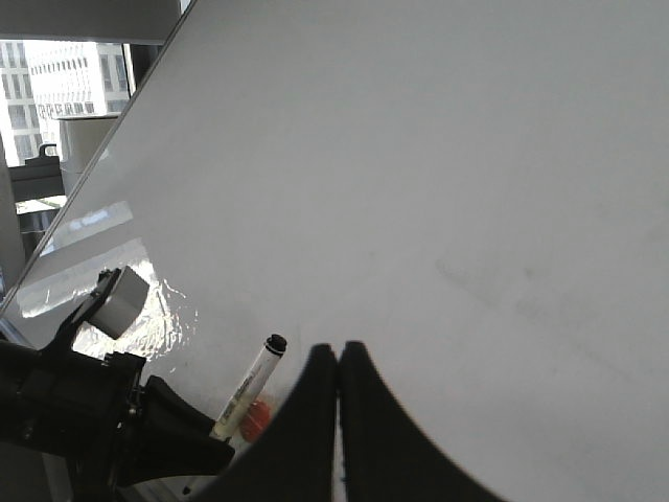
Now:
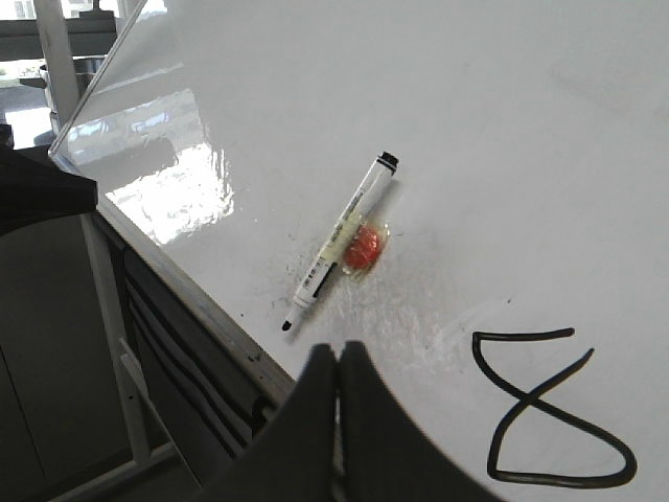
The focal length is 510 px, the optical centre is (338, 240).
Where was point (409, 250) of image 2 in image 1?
hidden
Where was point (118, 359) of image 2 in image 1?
out of view
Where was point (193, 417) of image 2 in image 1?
out of view
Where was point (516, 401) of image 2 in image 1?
out of view
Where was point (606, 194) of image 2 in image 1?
[490, 375]
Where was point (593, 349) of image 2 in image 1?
out of view
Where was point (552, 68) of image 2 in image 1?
[439, 262]
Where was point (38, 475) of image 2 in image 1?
out of view
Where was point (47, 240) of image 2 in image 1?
out of view
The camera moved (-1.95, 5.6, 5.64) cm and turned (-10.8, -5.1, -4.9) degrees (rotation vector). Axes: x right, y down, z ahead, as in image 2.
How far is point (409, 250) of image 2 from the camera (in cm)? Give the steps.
Match in image 1: hidden, so can't triangulate
Depth by eye ~ 32.9 cm
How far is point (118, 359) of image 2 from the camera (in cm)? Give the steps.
Match in image 1: out of view, so can't triangulate
Depth by eye ~ 108.9 cm
